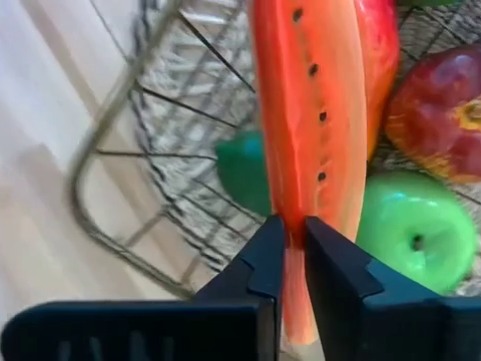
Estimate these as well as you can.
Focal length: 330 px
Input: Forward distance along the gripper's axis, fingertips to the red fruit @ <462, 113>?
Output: That'd be 6.9cm.
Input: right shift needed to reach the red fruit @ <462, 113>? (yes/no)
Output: yes
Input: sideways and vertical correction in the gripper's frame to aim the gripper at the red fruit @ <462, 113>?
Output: You'd move 8.5cm to the right and 2.9cm up.
